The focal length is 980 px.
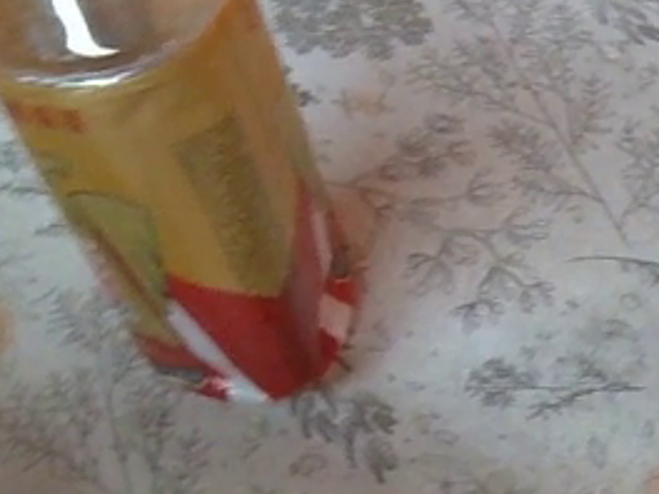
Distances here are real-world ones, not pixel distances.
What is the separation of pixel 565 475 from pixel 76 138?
0.539 ft

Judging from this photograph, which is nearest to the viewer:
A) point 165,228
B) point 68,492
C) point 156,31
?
point 156,31

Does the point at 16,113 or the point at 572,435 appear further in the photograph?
the point at 572,435

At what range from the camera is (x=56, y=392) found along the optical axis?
0.34 m

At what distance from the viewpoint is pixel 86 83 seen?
0.714ft

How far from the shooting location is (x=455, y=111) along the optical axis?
38.4 centimetres

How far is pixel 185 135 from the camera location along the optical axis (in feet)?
0.75

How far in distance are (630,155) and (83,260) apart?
0.20 metres

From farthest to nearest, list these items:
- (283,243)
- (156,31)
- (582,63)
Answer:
(582,63), (283,243), (156,31)

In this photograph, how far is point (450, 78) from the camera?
0.40 metres

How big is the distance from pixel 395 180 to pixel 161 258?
132 mm

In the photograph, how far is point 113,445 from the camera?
321 mm

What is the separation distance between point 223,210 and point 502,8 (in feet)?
0.70

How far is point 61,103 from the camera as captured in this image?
0.725ft

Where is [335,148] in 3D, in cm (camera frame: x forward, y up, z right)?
(38.3, 3.7, 0.3)

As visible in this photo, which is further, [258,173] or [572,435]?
[572,435]

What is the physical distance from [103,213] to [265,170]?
4.1 centimetres

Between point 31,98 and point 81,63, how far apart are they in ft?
0.05

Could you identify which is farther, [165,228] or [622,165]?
[622,165]

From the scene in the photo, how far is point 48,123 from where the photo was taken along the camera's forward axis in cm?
22.8

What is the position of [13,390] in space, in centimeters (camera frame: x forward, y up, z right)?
(34.2, -5.0, -10.7)

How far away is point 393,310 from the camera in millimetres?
332

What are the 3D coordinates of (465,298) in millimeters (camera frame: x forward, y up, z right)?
(329, -17, 46)
